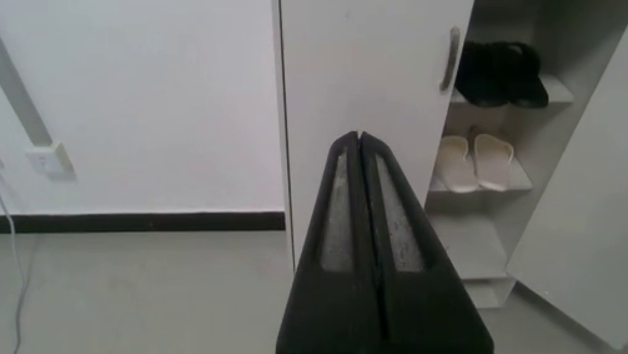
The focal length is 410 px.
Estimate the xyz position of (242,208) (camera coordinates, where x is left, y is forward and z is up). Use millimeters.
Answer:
(169, 985, -74)

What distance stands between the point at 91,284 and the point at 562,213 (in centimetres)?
95.9

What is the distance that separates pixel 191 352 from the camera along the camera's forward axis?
830mm

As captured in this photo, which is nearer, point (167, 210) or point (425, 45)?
point (425, 45)

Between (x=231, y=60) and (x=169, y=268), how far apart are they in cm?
50.9

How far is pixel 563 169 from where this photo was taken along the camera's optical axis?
60.8 centimetres

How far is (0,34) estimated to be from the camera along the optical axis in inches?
27.42

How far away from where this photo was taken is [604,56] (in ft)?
1.708

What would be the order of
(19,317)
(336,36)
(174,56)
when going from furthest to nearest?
(19,317) → (174,56) → (336,36)

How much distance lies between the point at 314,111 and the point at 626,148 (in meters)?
0.421

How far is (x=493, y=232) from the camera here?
2.845ft

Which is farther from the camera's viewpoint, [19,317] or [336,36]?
[19,317]

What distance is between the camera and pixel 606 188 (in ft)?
1.889

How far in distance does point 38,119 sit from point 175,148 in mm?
260

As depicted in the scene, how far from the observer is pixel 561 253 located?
68.2 centimetres

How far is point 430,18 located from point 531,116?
37.7cm

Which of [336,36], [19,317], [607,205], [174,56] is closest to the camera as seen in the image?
[336,36]

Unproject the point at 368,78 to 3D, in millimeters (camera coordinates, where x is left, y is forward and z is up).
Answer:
(-66, 490, 119)

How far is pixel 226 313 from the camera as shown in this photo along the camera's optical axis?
88.4cm

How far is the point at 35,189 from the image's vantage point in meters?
0.935

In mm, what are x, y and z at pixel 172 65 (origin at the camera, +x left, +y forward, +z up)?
(254, 738, 200)

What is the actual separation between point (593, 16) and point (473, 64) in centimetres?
16.5

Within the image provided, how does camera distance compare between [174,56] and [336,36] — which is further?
[174,56]
